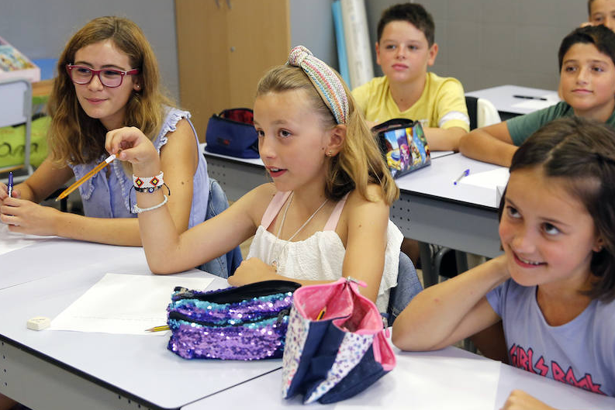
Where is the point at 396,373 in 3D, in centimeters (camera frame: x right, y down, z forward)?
(14, 27, 159)

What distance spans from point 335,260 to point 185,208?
496 mm

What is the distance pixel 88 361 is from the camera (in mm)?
1658

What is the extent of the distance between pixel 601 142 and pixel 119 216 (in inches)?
55.7

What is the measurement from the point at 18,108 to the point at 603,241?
3445mm

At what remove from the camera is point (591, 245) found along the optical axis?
1.43 m

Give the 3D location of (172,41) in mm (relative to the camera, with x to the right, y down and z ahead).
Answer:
(-895, -1085, 6391)

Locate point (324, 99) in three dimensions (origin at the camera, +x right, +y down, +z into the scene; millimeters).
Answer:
(34, -209, 1925)

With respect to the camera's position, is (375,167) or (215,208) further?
(215,208)

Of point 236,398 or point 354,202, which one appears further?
point 354,202

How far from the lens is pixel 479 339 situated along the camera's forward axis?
1.78 metres

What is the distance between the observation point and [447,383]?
154cm

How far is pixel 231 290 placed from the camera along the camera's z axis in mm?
1675

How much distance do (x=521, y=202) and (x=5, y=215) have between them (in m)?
1.42

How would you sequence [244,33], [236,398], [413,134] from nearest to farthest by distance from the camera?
[236,398]
[413,134]
[244,33]

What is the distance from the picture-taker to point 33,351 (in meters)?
1.71

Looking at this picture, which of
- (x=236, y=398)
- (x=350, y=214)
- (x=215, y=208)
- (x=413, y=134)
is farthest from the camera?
(x=413, y=134)

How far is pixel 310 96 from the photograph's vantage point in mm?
1919

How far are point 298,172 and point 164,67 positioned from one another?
15.1 ft

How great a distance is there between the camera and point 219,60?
6164 mm

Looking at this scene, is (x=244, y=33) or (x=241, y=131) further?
(x=244, y=33)

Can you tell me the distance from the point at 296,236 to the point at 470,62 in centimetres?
374

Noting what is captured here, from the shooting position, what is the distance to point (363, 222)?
1.89m
